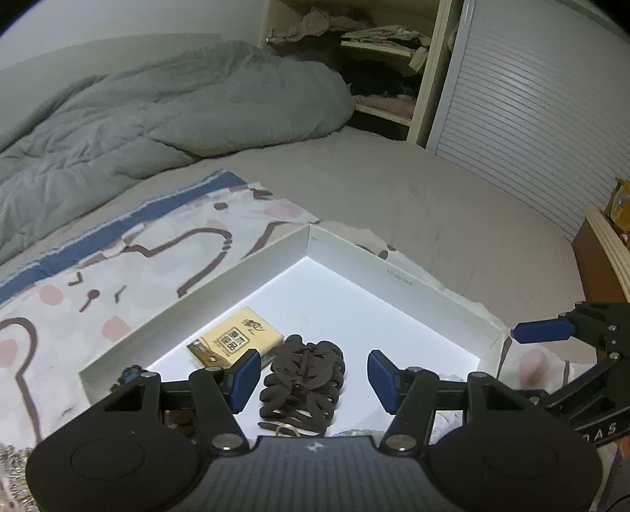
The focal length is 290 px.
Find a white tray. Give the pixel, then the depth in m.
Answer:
(398, 276), 0.324 m

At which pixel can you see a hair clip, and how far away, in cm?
[303, 378], 21.4 cm

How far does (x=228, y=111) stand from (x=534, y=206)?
99.2 cm

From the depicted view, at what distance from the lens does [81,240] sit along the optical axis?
0.36 meters

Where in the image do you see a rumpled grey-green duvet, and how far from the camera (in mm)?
[165, 114], 537 mm

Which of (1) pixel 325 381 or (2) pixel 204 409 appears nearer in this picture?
(2) pixel 204 409

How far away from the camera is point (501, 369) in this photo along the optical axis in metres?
0.28

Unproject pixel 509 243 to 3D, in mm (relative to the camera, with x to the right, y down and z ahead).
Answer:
(445, -102, 561)

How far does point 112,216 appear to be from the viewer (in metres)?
0.42

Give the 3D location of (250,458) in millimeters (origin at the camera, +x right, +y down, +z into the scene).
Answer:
(-14, 37, 55)

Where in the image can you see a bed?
(453, 221)

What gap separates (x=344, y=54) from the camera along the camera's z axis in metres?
1.01

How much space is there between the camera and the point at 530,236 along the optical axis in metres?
0.62

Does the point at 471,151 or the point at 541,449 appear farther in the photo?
the point at 471,151

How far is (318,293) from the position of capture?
346mm

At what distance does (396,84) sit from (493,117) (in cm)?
46.0

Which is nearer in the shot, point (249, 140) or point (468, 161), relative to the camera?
point (249, 140)

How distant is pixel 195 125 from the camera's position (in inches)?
22.67

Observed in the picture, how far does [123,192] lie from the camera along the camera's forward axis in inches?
19.24

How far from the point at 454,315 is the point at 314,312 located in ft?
0.51

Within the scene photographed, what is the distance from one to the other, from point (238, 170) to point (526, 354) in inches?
25.00
